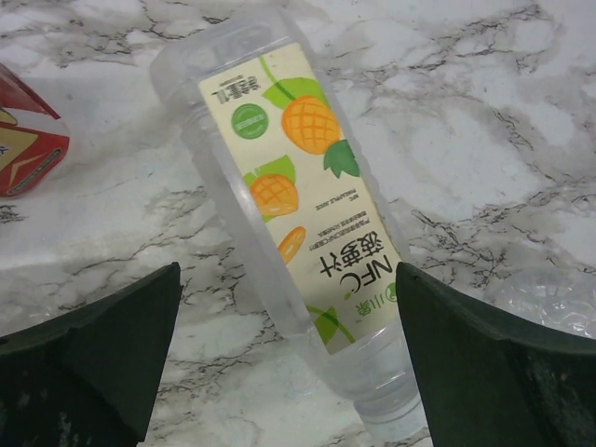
I need to know which is nearer the camera, pixel (x=74, y=195) or the squarish bottle at (x=298, y=214).
Answer:
squarish bottle at (x=298, y=214)
Q: distance between pixel (x=157, y=345) and pixel (x=432, y=149)? (in meters) Round it. Digits only.
Answer:
0.23
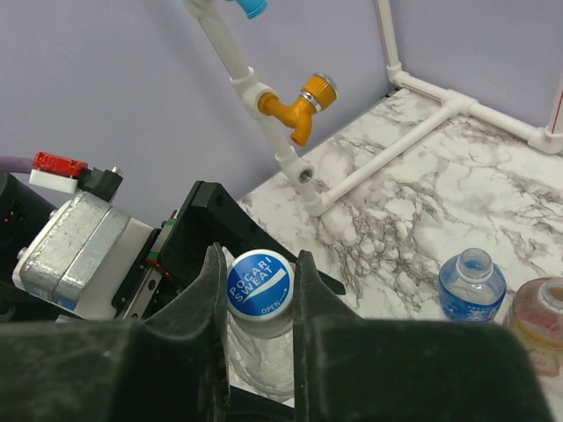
I need to know which is nearer the camera, the blue-labelled bottle at (x=471, y=283) or pixel (x=544, y=236).
Answer:
blue-labelled bottle at (x=471, y=283)
Q: distance between the blue-labelled bottle at (x=471, y=283) and pixel (x=284, y=69)? (in meters) Round it. Digits only.
Answer:
0.54
